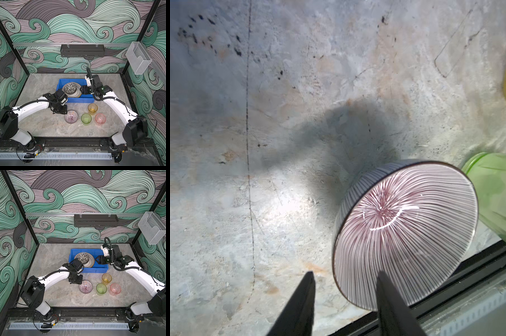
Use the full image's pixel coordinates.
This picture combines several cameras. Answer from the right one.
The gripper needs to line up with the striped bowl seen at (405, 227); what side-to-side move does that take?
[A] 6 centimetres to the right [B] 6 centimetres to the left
[A]

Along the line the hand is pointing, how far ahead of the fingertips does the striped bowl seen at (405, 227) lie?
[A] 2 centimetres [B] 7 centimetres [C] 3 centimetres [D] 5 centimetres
[B]

